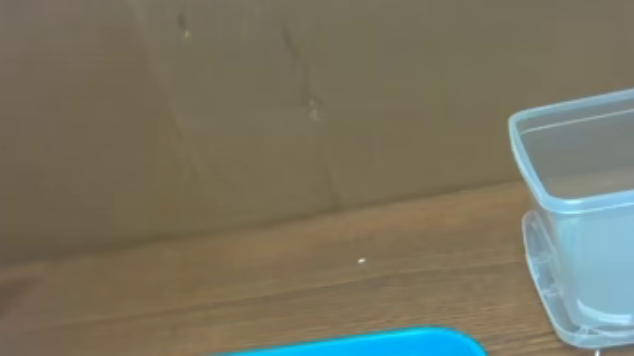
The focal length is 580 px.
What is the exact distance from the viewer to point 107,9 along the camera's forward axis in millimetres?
618

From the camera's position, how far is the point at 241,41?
1.980ft

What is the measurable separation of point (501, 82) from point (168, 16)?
0.34 meters

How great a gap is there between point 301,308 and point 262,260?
118 millimetres

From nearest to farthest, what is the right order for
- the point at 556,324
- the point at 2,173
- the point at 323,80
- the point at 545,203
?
1. the point at 545,203
2. the point at 556,324
3. the point at 323,80
4. the point at 2,173

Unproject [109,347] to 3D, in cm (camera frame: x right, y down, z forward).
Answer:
(-18.2, 15.1, 52.1)

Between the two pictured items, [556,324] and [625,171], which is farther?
[625,171]

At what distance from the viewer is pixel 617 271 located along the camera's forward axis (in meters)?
0.33

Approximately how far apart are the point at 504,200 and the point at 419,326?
213 millimetres

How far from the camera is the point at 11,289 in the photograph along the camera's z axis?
0.71m

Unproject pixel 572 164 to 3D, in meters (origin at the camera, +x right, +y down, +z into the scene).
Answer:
(0.212, -0.011, 0.461)

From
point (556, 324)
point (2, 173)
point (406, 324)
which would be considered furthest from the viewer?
point (2, 173)

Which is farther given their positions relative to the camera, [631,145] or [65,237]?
[65,237]

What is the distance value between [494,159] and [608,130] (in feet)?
0.53

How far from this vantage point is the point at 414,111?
597 millimetres

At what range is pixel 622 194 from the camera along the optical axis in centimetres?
30.0

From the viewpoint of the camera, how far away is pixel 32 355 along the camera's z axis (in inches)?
21.51

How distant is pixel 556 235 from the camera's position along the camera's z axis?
1.066 ft

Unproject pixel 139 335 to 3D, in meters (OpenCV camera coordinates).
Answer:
(-0.157, 0.142, 0.526)

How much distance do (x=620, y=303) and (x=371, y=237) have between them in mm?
278

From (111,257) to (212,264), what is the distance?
169 millimetres

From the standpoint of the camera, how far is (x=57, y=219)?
0.74m

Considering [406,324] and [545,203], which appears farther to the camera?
[406,324]
